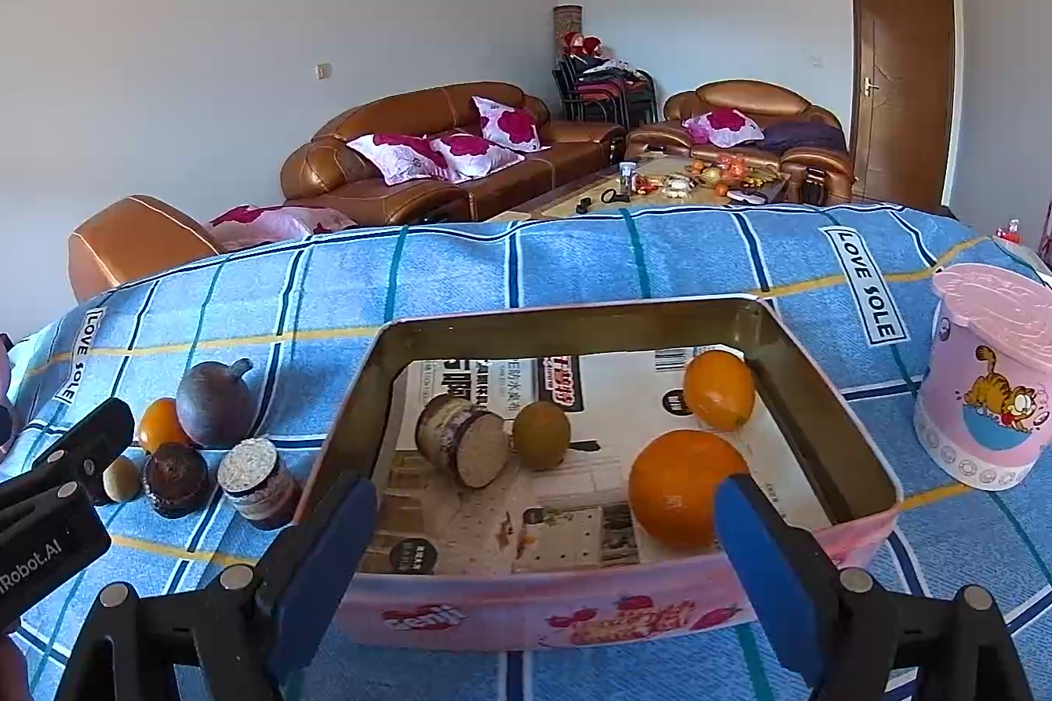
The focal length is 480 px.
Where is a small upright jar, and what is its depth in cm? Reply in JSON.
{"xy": [260, 481], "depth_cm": 17.4}
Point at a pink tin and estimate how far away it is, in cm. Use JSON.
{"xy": [538, 614], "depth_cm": 12.3}
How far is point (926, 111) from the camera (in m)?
2.561
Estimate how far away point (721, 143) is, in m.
2.798
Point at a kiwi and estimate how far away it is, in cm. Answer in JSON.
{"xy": [542, 434], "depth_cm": 20.2}
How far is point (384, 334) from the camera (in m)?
0.234
